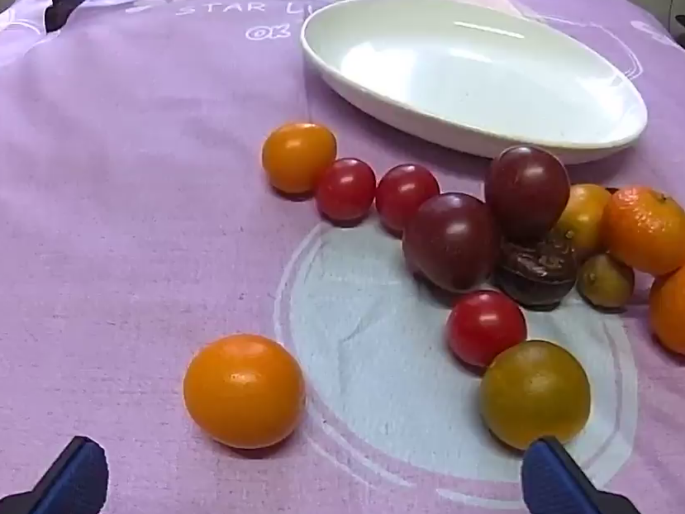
What is the direct line distance between the small orange tomato at x=300, y=150 and the white plate at x=460, y=75? (Unit: inches)
Answer: 7.3 in
How far into the scene is the small orange tomato at x=300, y=150, counting from the camera? (Unit: inches)
Answer: 9.4 in
What's the grasp width for the small orange tomato at x=300, y=150? (Unit: inches)
Answer: 1.3 in
What depth does the camera see the white plate at x=460, y=75 at? (Unit: inches)
Answer: 13.6 in
